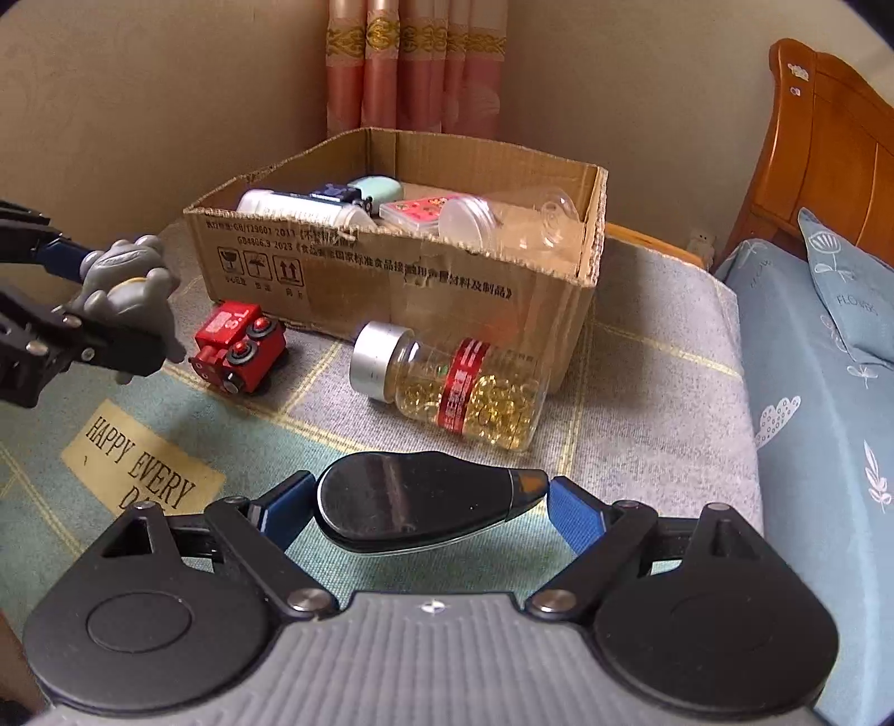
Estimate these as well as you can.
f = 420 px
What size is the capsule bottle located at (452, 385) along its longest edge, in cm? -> Maybe 9.2 cm.
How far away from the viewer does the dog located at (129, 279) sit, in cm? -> Around 13.4 cm.
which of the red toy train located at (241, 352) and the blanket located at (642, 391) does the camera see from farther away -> The blanket, I'd say.
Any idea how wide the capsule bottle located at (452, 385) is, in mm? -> About 42 mm.
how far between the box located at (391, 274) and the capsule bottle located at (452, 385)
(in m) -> Roughly 0.066 m.
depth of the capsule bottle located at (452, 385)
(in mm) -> It's roughly 185 mm from the lens.
